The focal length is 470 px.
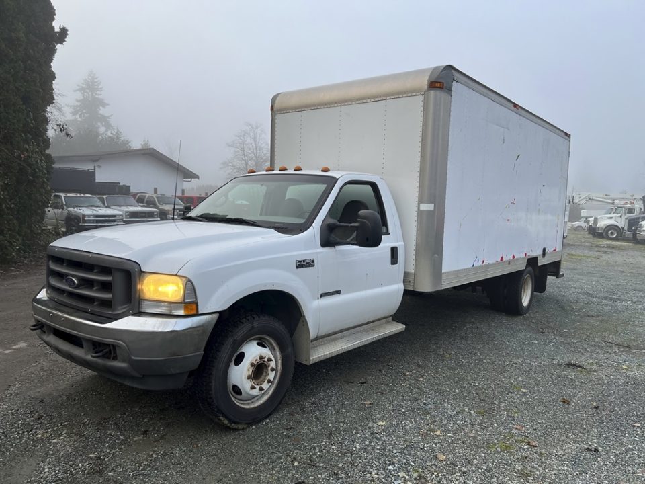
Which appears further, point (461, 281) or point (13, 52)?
point (13, 52)

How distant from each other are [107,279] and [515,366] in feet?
14.1

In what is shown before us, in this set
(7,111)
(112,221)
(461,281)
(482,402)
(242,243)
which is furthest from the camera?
(112,221)

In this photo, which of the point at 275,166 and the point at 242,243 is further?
the point at 275,166

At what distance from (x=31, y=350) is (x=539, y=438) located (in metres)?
5.14

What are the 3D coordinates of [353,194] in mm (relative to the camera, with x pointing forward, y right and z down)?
(4582, 304, -461)

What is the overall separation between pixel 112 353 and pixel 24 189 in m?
10.5

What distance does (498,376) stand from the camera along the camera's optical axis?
16.1ft

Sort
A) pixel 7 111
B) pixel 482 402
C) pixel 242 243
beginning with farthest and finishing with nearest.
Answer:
pixel 7 111
pixel 482 402
pixel 242 243

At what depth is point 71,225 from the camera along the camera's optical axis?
56.5 feet

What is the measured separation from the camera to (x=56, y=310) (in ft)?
11.4

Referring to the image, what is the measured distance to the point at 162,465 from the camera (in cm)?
309

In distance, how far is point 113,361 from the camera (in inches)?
121

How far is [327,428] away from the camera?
3.66 meters

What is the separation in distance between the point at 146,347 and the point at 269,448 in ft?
3.75

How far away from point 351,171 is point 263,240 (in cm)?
206

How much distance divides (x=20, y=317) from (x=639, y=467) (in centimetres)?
724

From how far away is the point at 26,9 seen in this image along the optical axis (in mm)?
11703

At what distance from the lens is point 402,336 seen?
244 inches

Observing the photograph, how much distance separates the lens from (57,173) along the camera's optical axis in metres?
21.9

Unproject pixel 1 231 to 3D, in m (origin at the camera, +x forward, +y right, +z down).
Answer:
(10.78, -7.34, -0.24)

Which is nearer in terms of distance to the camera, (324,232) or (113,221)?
(324,232)

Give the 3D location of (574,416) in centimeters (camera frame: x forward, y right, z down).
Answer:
(404, 215, 149)
